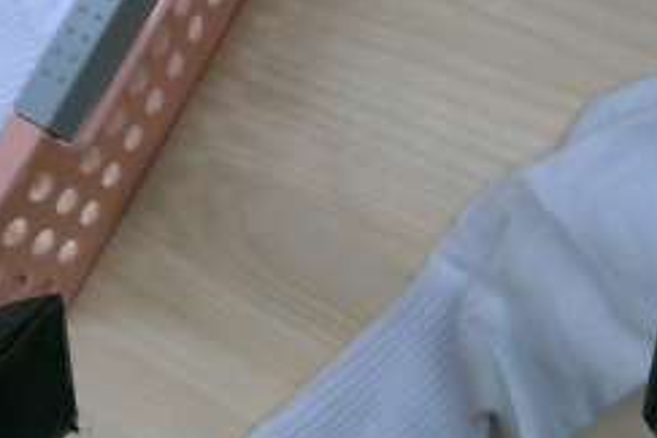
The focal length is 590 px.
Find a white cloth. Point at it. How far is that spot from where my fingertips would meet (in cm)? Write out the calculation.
Where the fingertips would meet: at (351, 309), depth: about 11.2 cm
White cloth: at (515, 336), depth: about 19.0 cm
Forward = object depth - fingertip depth = 19.0 - 11.2 = 7.8 cm
Right of the fingertips: about 5.9 cm
Down from the fingertips: about 1.3 cm
Distance = sqrt(forward^2 + right^2 + down^2) = sqrt(7.8^2 + 5.9^2 + 1.3^2) = 9.9 cm
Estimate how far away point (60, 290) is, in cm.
20.6
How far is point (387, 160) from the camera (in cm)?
21.2
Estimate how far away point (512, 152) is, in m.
0.21
